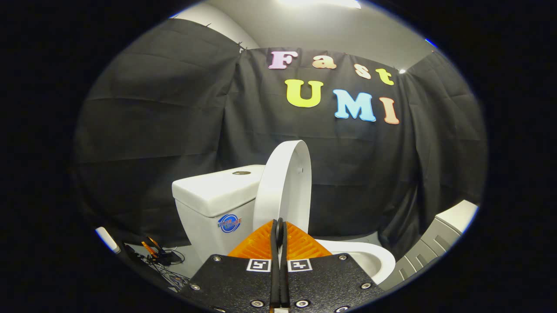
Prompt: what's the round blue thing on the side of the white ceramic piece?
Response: It's a round blue sticker.

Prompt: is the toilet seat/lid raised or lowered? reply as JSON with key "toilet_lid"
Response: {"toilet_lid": "raised"}

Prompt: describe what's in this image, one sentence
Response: A fisheye view past a gripper with orange fingers shows a white toilet in front of black curtains with colorful letters hung on them.

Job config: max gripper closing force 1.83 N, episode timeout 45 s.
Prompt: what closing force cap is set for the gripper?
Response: The gripper closing force is capped at 1.83 N.

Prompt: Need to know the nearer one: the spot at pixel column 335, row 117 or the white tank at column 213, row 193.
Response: The white tank at column 213, row 193

